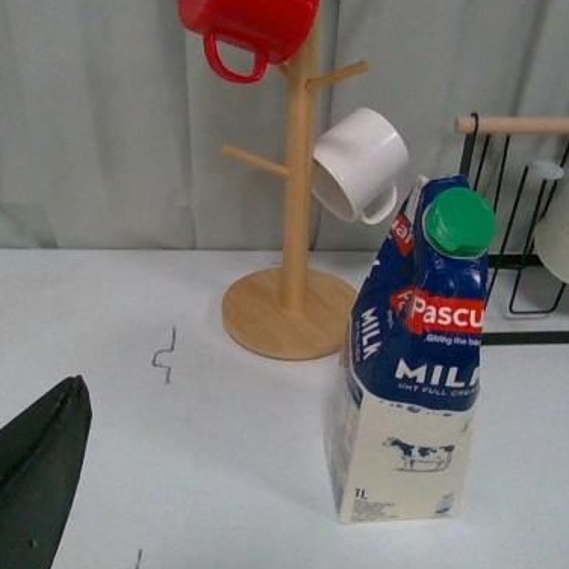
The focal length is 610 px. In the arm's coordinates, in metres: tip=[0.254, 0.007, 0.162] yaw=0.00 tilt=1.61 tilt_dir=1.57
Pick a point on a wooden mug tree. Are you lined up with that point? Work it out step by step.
Wooden mug tree: pixel (286, 310)
Where the gripper would land if lowered straight down: below the image
Error right in the image ≈ 0.013 m
Error up in the image ≈ 0.363 m
Image right, in the arm's axes = (cos(yaw), sin(yaw)) = (cos(0.00), sin(0.00)) = (1.000, 0.000)
Image up, in the arm's axes = (-sin(yaw), cos(yaw)) = (0.000, 1.000)
Move = error right × image right + error up × image up = 0.013 × (1.000, 0.000) + 0.363 × (0.000, 1.000) = (0.013, 0.363) m
New position = tip + move = (0.254, 0.007) + (0.013, 0.363) = (0.267, 0.370) m
Distance to move = √(0.013² + 0.363²) = 0.363 m
Lined up (within 0.02 m)? 0.363 ≥ 0.02, so no
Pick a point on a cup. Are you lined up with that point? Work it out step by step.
Cup: pixel (359, 155)
Where the gripper would land if lowered straight down: below the image
Error right in the image ≈ 0.062 m
Error up in the image ≈ 0.368 m
Image right, in the arm's axes = (cos(yaw), sin(yaw)) = (cos(0.00), sin(0.00)) = (1.000, 0.000)
Image up, in the arm's axes = (-sin(yaw), cos(yaw)) = (0.000, 1.000)
Move = error right × image right + error up × image up = 0.062 × (1.000, 0.000) + 0.368 × (0.000, 1.000) = (0.062, 0.368) m
New position = tip + move = (0.254, 0.007) + (0.062, 0.368) = (0.316, 0.375) m
Distance to move = √(0.062² + 0.368²) = 0.373 m
Lined up (within 0.02 m)? 0.373 ≥ 0.02, so no
